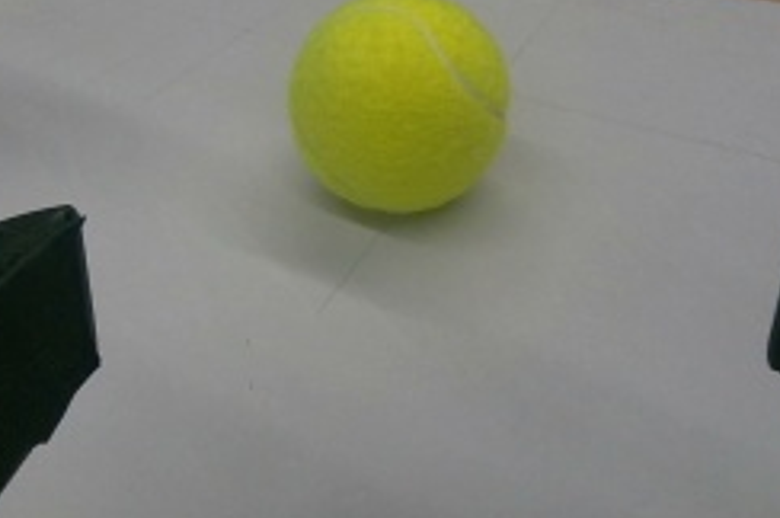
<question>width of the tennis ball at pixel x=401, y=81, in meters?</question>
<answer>0.062 meters</answer>
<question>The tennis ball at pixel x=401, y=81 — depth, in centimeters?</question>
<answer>18.0 centimeters</answer>
